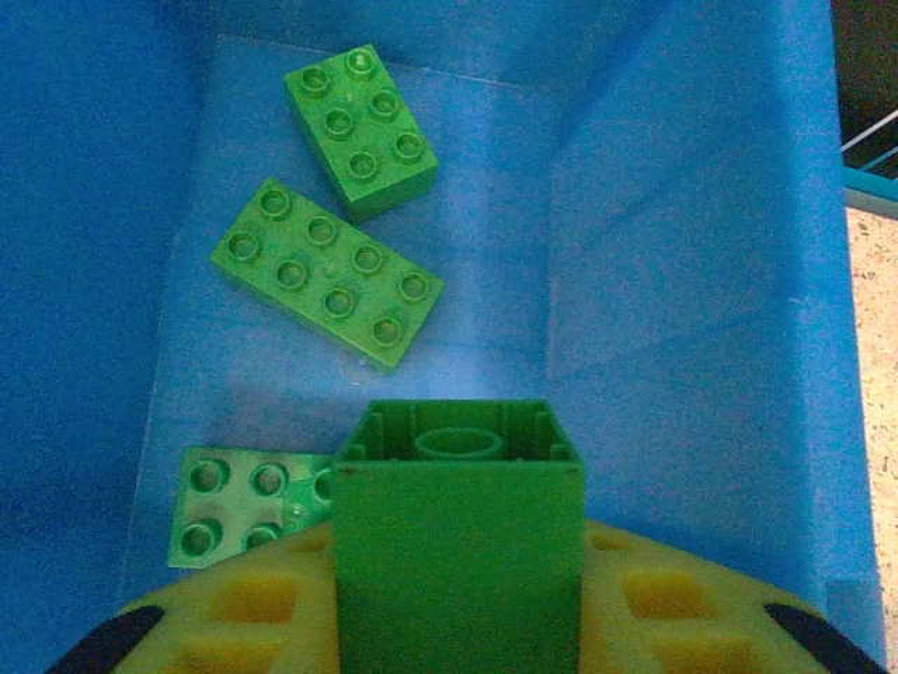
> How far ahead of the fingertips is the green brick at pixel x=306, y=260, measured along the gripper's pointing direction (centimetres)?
9.2 cm more.
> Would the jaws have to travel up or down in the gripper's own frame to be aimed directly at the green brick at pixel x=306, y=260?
You'd move up.
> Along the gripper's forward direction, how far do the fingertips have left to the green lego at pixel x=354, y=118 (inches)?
Approximately 4.7 in.
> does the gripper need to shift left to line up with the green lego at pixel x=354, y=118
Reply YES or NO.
YES.
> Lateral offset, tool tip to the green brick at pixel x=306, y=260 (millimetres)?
My estimate is 46 mm to the left.
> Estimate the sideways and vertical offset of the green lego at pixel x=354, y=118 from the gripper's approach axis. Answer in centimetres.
The gripper should go 3.3 cm to the left and 5.9 cm up.
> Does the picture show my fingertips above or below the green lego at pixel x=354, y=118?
The fingertips appear below the green lego at pixel x=354, y=118 in the picture.
